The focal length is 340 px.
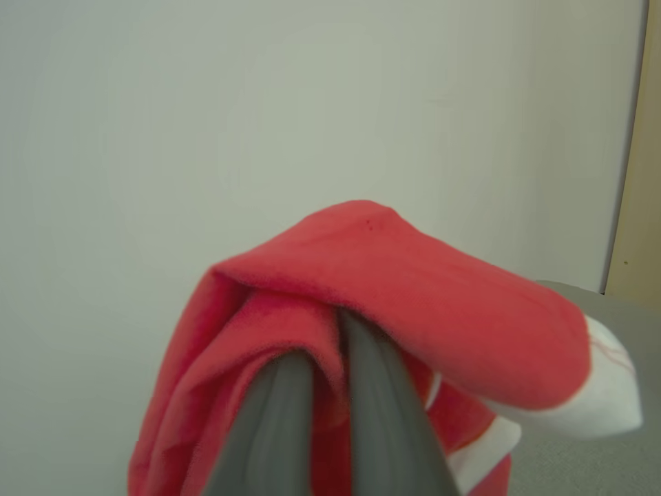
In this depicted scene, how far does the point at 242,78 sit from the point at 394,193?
34.6 cm

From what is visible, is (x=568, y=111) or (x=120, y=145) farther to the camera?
(x=568, y=111)

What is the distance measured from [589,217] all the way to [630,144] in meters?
0.26

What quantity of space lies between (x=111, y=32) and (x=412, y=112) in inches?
18.69

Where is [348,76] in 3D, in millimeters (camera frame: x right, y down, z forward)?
(28, -271, 538)

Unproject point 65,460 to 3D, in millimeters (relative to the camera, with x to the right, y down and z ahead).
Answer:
(-440, 355, 527)

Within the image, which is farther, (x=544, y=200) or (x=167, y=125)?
(x=544, y=200)

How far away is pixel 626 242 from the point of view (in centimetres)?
115.3

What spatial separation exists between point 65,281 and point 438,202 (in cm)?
67.7

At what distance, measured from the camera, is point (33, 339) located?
445mm

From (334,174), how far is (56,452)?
65.1 centimetres

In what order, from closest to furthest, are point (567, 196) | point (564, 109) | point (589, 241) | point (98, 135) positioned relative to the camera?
point (98, 135)
point (564, 109)
point (567, 196)
point (589, 241)

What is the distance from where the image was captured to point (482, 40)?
2.126ft

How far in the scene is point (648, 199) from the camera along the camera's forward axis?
1.10 meters

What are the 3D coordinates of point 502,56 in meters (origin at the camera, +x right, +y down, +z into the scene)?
(0.346, -0.386, 0.689)

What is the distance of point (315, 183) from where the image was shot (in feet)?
1.89

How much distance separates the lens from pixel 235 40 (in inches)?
17.26

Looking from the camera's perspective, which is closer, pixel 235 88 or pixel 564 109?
pixel 235 88

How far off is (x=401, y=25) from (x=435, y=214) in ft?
1.21

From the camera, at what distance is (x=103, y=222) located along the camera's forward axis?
0.44 metres

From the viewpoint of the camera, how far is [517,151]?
2.660ft

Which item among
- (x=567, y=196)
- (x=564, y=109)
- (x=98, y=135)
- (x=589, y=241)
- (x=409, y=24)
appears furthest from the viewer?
(x=589, y=241)

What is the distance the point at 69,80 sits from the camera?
0.37 meters
